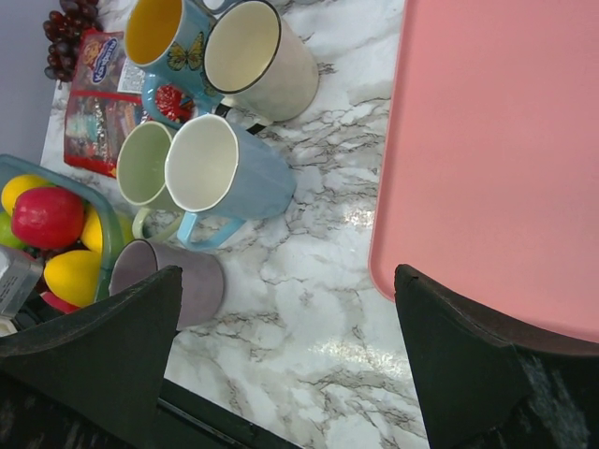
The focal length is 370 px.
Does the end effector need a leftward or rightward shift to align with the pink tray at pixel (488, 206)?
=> Right.
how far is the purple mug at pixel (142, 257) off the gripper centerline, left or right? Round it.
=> Left by 16 cm.
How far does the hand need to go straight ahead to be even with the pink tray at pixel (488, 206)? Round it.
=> 12 cm.
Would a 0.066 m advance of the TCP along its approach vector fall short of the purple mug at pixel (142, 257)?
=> Yep.
